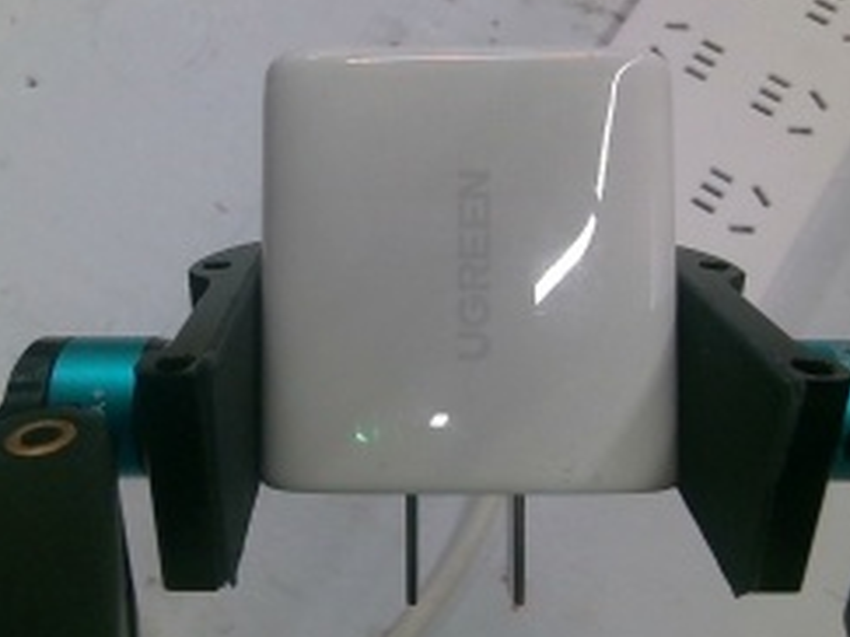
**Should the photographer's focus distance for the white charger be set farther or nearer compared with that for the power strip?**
Nearer

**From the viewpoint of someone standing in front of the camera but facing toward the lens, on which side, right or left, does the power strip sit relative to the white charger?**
Left

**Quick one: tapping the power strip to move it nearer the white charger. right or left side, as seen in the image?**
Right

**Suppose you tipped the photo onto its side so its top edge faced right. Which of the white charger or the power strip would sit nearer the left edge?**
The white charger

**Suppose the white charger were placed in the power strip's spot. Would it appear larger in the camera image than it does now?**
No

